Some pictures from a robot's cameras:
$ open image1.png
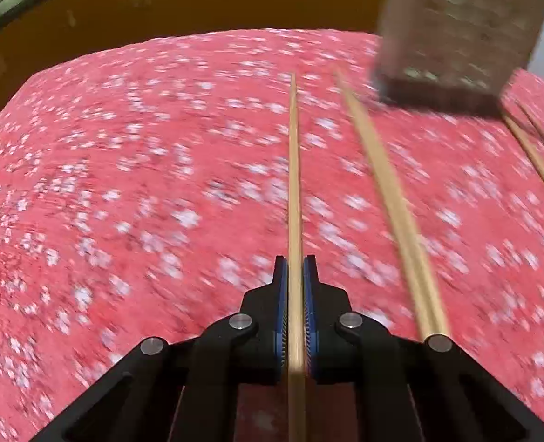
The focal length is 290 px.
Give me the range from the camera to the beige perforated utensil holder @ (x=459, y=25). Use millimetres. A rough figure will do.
134
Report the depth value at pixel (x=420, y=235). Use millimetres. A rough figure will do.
139
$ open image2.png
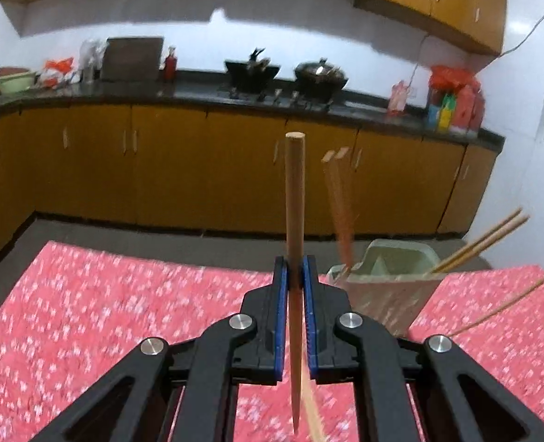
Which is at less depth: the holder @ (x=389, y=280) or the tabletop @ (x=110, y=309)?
holder
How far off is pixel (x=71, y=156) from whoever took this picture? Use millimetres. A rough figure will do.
1233
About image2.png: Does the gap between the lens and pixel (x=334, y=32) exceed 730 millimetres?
Yep
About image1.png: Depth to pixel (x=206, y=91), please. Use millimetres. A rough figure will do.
214
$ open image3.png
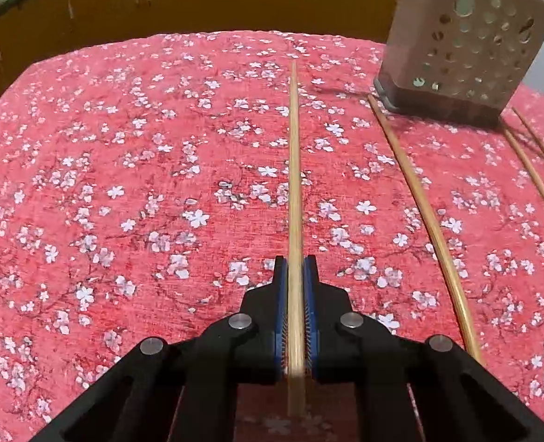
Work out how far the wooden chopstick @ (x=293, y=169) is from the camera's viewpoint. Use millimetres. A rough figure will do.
161
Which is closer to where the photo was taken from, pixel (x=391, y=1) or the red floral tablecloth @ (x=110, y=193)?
red floral tablecloth @ (x=110, y=193)
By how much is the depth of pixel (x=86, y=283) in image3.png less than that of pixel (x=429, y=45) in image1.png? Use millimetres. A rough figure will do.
32
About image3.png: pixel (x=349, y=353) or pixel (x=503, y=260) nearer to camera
pixel (x=349, y=353)
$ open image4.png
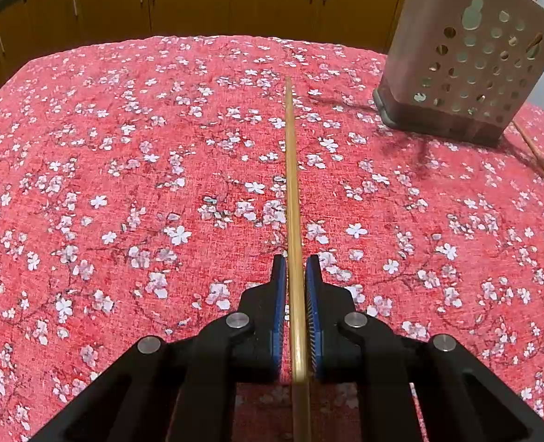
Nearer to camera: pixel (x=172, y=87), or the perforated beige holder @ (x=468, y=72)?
perforated beige holder @ (x=468, y=72)
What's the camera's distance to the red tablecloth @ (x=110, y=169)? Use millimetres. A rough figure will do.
160
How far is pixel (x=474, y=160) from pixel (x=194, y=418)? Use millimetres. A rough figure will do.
247
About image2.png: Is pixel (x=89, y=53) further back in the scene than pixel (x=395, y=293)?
Yep
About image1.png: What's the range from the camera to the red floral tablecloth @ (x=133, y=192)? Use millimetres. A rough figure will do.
160
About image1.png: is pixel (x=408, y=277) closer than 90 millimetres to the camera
Nope
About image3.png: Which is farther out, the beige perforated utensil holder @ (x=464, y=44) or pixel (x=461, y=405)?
beige perforated utensil holder @ (x=464, y=44)
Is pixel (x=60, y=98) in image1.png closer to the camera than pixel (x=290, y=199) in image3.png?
Nope
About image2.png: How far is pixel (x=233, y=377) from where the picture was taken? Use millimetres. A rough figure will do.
70
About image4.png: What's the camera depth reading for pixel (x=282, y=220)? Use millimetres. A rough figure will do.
149
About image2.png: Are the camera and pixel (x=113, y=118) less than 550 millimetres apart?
Nope
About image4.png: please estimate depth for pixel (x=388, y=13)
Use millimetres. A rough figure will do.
985
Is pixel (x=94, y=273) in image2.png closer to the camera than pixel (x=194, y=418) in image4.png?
Nope
